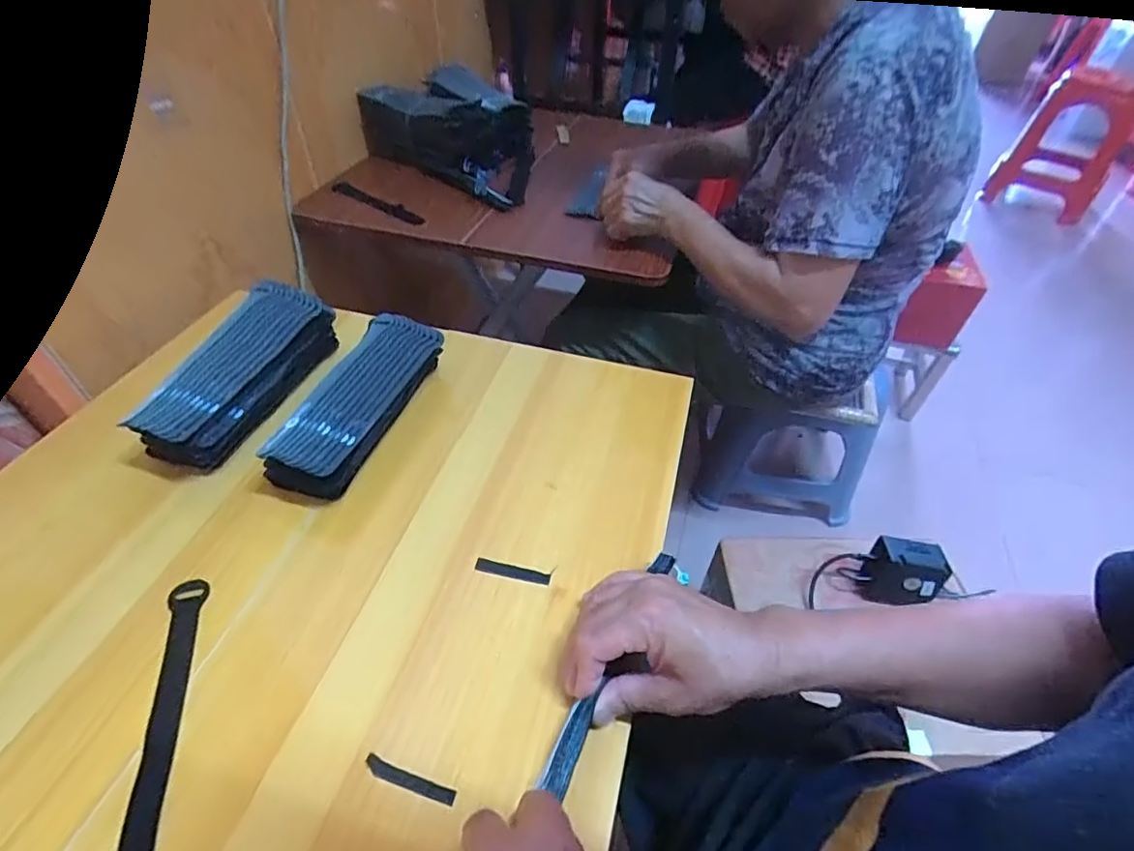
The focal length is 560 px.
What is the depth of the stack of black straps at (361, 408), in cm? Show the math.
Opposite edges: (415, 321), (287, 490)
Physical size ≈ 20.0 cm
Apparent size = √((415 − 287)² + (490 − 321)²) = 212 px
Distance from the camera = focal length × physical size ÷ apparent size = 560 × 20.0 ÷ 212 = 52.8 cm
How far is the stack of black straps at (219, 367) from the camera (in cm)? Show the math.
Opposite edges: (314, 296), (154, 457)
Physical size ≈ 22.1 cm
Apparent size = √((314 − 154)² + (457 − 296)²) = 227 px
Distance from the camera = focal length × physical size ÷ apparent size = 560 × 22.1 ÷ 227 = 54.5 cm
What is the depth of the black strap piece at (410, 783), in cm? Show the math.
Opposite edges: (365, 761), (454, 802)
Physical size ≈ 6.0 cm
Apparent size = √((454 − 365)² + (802 − 761)²) = 98 px
Distance from the camera = focal length × physical size ÷ apparent size = 560 × 6.0 ÷ 98 = 34.3 cm
